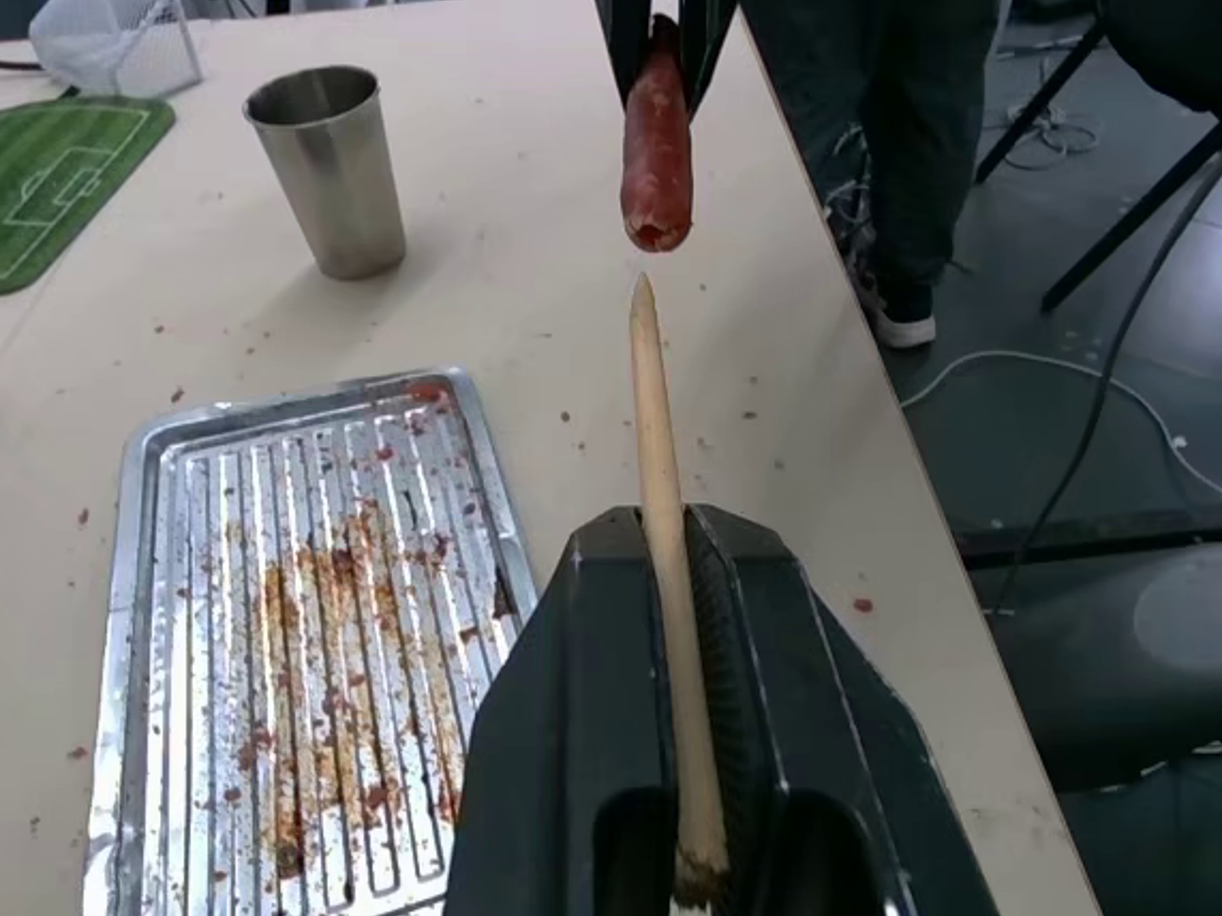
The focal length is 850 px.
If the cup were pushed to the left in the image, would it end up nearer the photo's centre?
No.
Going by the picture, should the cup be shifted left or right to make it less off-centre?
Right.
